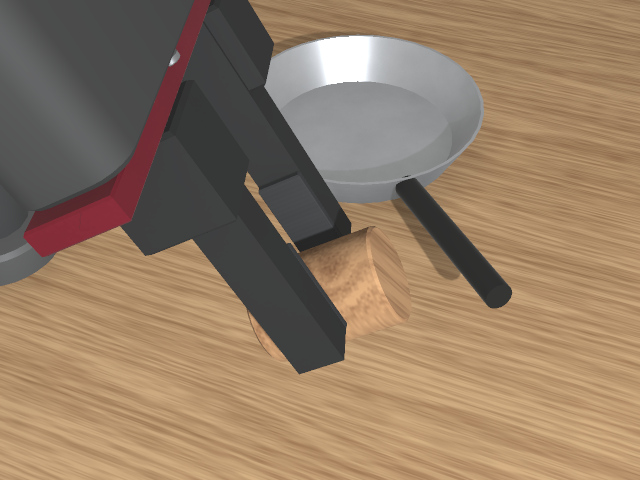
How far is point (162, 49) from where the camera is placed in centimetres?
17.2

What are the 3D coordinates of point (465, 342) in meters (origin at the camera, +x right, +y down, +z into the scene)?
(0.117, 0.082, 0.706)

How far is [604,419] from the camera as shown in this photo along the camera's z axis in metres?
0.653

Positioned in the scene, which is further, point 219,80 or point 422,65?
point 422,65

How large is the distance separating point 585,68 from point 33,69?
910 millimetres

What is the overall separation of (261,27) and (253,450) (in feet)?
1.509

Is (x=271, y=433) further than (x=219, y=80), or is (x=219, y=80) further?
(x=271, y=433)

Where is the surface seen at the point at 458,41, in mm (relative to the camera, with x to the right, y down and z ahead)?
(159, -228, 1008)

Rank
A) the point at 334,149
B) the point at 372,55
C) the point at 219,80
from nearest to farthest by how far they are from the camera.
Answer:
the point at 219,80 < the point at 334,149 < the point at 372,55

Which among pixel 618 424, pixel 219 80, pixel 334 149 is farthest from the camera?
pixel 334 149

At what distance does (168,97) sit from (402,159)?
2.281 ft

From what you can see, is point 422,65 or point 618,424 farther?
point 422,65

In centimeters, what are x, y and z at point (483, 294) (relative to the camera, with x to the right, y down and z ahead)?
(12.2, 4.1, 65.3)

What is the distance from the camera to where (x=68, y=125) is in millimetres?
141

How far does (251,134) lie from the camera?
0.231 m

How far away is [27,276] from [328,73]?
384 mm

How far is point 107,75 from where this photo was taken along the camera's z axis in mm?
150

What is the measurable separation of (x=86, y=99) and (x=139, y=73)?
0.021m

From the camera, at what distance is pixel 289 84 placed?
0.927m

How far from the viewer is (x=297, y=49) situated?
3.043 feet

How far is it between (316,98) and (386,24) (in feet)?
0.556

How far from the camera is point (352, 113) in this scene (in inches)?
35.90

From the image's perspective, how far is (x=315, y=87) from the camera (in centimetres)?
94.4
